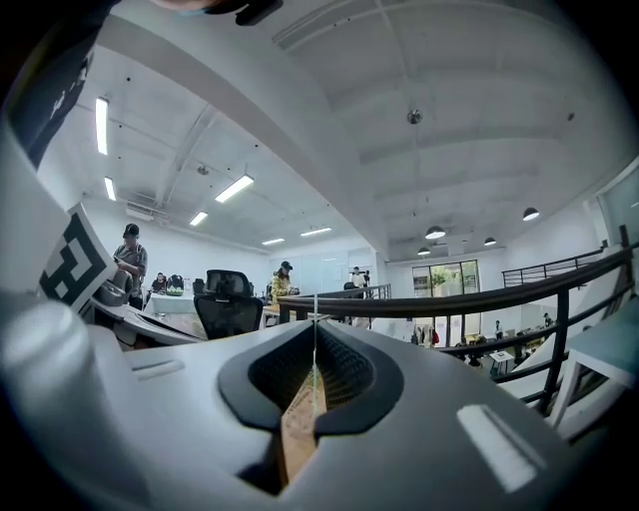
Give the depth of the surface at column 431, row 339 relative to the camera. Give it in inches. 199 inches
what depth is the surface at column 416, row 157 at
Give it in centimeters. 274 centimeters
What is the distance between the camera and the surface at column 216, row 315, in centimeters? 89 centimeters
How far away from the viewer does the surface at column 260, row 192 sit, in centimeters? 399 centimeters
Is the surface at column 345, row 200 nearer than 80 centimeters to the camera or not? No
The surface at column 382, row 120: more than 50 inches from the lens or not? Yes
